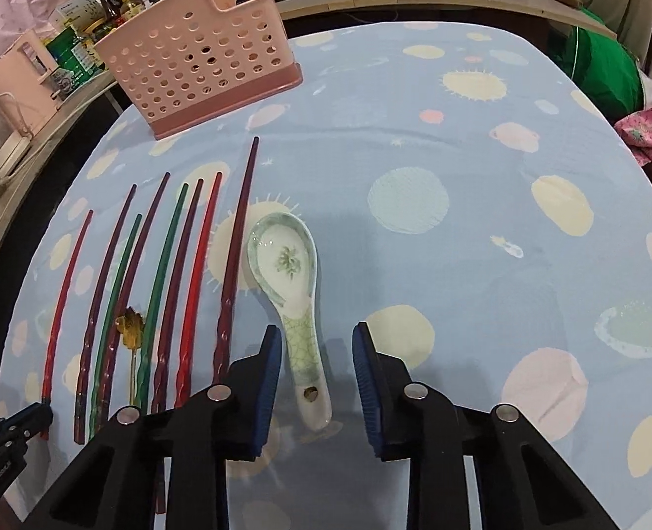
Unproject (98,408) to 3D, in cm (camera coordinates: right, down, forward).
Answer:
(-15.5, 10.0, 15.0)

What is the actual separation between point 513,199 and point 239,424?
17.9 cm

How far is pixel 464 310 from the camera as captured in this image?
135 mm

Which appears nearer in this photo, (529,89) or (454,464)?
(454,464)

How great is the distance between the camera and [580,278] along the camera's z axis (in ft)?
0.409

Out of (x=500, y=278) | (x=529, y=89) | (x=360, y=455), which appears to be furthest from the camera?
(x=529, y=89)

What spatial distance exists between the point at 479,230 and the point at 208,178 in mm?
201

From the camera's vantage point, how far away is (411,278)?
0.491 ft

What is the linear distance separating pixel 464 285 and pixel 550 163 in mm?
121

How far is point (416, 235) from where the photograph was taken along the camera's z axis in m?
0.160

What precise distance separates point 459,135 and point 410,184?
6.3 centimetres

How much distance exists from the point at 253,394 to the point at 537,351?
0.413 ft

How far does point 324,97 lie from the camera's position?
0.813ft

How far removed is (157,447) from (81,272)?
24.6cm

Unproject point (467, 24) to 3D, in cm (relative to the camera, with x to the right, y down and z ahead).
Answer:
(21.3, -35.2, 31.1)

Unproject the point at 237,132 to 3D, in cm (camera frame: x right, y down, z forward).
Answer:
(-8.0, -12.0, 25.2)

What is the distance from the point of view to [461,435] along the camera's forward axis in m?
0.060

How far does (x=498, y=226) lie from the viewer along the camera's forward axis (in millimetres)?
150

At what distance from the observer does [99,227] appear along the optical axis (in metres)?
0.244

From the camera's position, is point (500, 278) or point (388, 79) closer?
point (500, 278)

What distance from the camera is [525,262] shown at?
137mm

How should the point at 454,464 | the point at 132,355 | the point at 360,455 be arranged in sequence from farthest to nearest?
the point at 132,355 → the point at 360,455 → the point at 454,464

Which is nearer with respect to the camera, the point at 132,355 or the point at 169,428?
the point at 169,428
